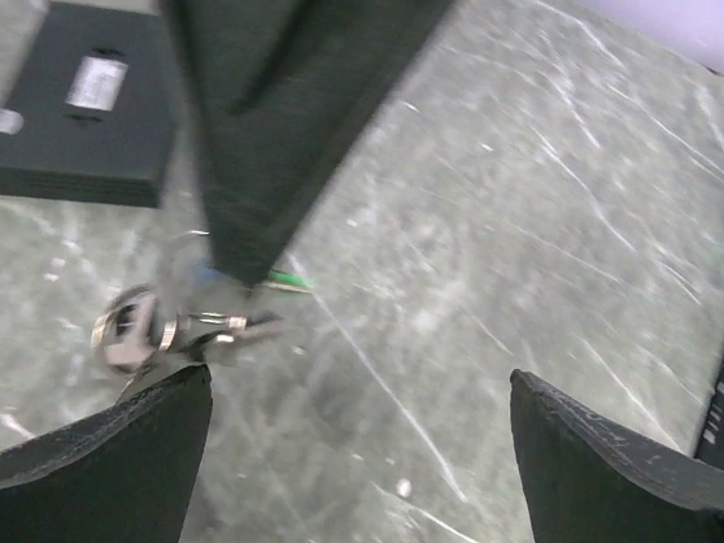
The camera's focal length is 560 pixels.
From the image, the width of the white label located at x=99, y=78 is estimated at 2.8 centimetres.
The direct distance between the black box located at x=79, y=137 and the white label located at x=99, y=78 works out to 5.3 centimetres.
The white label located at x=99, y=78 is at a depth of 35.7 centimetres.
